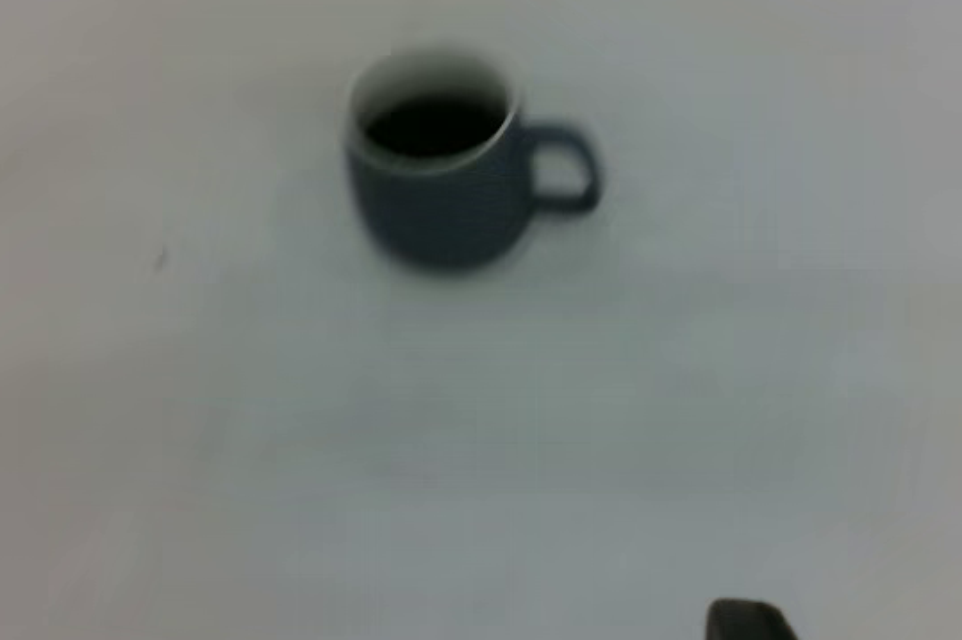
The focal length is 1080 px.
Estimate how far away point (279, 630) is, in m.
0.482
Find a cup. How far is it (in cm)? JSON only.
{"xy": [447, 170], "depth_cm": 48.8}
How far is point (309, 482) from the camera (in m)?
0.516
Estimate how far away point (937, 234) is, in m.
0.579
